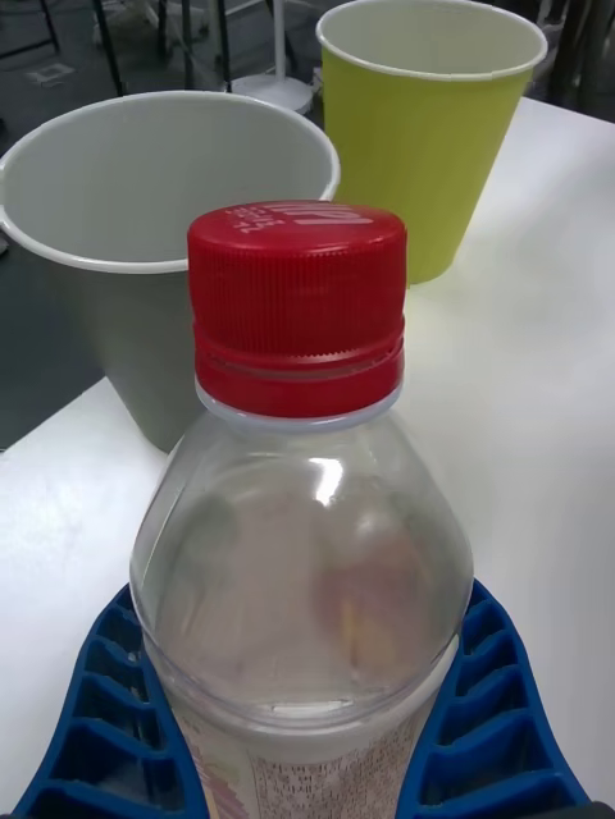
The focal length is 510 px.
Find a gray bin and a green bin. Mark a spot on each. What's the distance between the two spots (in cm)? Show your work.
Gray bin: pixel (154, 243), depth ≈ 43.6 cm
Green bin: pixel (423, 127), depth ≈ 43.1 cm
Difference in the image plane ≈ 25.3 cm
Depth difference = 43.6 - 43.1 = 0.5 cm
Straight-line distance = sqrt(difference in the image plane^2 + depth difference^2) = sqrt(25.3^2 + 0.5^2) = 25.3 cm
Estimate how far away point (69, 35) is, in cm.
296.7
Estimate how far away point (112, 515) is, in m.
0.41
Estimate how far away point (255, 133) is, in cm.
37.3
